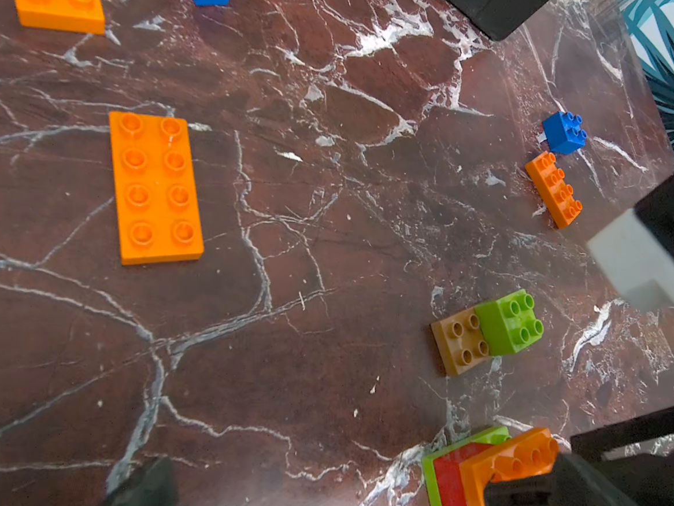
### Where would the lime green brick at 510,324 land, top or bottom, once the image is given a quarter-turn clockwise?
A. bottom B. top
A

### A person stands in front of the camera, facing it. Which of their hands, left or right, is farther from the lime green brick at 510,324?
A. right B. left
A

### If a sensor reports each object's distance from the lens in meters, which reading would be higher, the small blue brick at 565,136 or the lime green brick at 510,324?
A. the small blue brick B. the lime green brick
A

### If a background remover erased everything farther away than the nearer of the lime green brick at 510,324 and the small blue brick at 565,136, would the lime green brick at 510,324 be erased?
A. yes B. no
B

